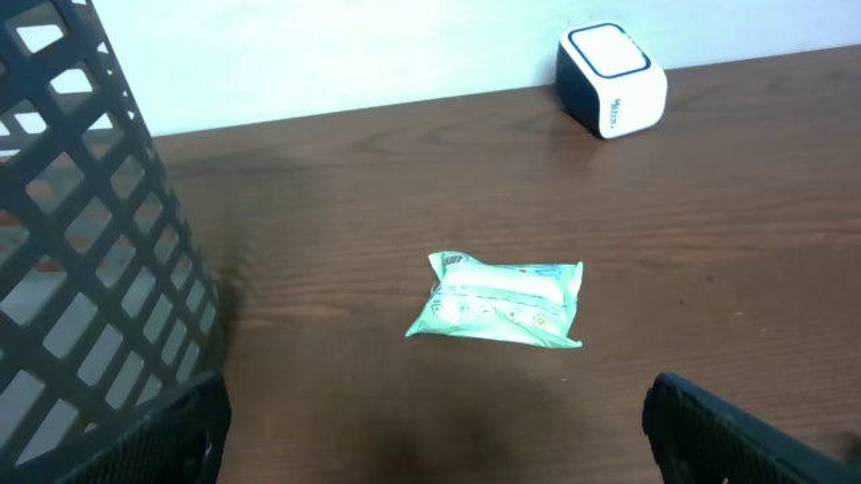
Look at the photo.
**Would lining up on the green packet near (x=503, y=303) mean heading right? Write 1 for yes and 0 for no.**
1

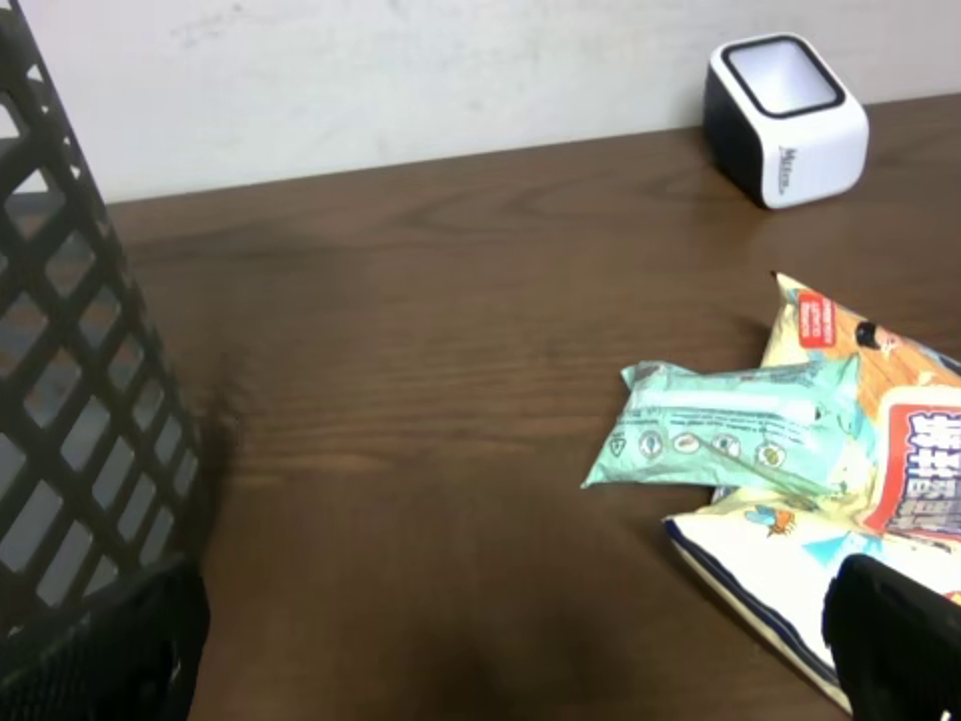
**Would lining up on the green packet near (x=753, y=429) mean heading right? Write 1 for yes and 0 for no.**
1

